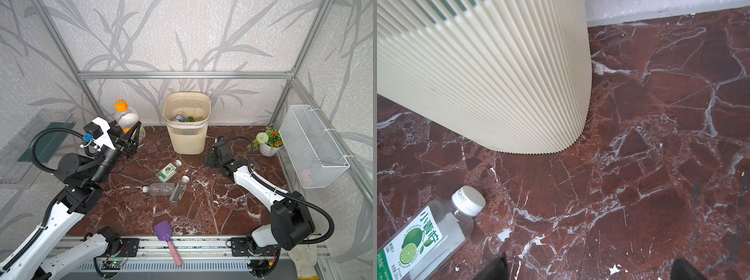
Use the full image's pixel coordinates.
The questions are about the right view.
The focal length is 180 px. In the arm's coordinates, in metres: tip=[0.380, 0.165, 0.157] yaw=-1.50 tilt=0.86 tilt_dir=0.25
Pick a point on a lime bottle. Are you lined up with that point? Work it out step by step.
Lime bottle: pixel (418, 245)
Where the gripper would land if lowered vertically: (608, 250)
Gap right in the image ≈ -0.238 m
Gap up in the image ≈ 0.007 m
Image right, in the arm's axes = (cos(yaw), sin(yaw)) = (cos(-1.50), sin(-1.50)) = (0.071, -0.997)
Image up, in the arm's axes = (-sin(yaw), cos(yaw)) = (0.997, 0.071)
Move = gap right * image right + gap up * image up = -0.238 * (0.071, -0.997) + 0.007 * (0.997, 0.071) = (-0.010, 0.238) m
Goal = tip + move = (0.380, 0.165) + (-0.010, 0.238) = (0.370, 0.403) m
Distance to move = sqrt((-0.010)^2 + 0.238^2) = 0.238 m
Lined up (within 0.02 m)? 0.238 >= 0.02, so no
